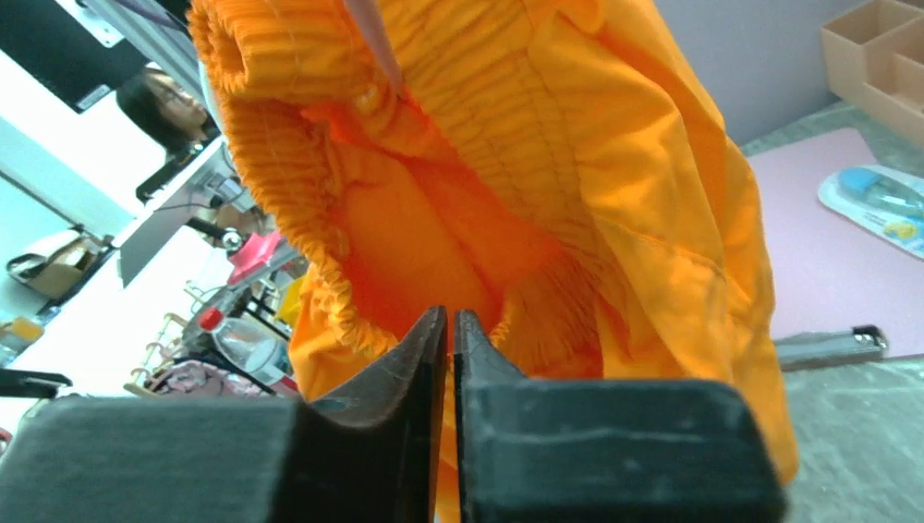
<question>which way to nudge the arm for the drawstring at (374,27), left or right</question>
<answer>Left.</answer>
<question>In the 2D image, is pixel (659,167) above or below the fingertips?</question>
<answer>Above.</answer>
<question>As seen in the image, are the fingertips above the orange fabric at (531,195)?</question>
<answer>No.</answer>
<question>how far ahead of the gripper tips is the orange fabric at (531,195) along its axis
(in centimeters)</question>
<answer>About 3.1 cm.</answer>
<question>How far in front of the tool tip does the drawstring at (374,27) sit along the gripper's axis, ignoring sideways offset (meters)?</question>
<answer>About 0.050 m.</answer>
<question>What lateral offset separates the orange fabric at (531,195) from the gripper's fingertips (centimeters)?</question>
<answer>2.5 cm to the right.</answer>
